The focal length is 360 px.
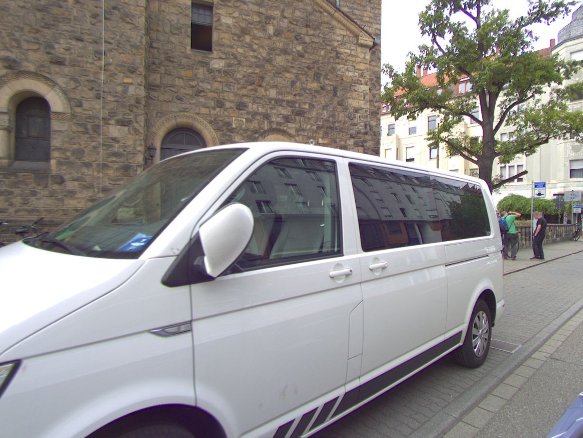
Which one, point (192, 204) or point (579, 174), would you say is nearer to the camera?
point (192, 204)

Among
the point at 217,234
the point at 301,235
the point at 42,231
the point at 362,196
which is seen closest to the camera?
the point at 42,231

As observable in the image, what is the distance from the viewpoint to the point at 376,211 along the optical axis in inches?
98.5

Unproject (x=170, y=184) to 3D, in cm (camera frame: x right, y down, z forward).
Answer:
(-58, -16, 175)

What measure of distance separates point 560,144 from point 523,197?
6.06 metres

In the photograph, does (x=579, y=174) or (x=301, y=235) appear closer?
(x=301, y=235)

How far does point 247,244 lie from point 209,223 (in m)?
0.51

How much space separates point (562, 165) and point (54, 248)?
44.6 meters

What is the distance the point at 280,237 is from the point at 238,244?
0.62 meters

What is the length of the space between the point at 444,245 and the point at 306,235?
1.29 m

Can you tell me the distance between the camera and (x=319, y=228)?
95.7 inches

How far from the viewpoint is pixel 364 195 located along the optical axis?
2.36 metres

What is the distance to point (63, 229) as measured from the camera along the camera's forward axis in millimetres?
1809

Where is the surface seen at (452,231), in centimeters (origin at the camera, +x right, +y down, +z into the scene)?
(144, 11, 318)

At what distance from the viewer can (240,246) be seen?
10.0ft

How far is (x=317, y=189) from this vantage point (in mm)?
2290

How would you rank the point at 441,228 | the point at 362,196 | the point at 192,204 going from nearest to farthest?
1. the point at 192,204
2. the point at 362,196
3. the point at 441,228

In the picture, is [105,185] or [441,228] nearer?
[105,185]

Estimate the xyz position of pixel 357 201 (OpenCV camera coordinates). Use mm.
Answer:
(439, -110, 2370)

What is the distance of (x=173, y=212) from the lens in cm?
155

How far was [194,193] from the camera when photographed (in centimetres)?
161

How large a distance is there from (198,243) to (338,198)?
5.34 ft

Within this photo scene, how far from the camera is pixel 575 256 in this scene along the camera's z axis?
45.5 feet
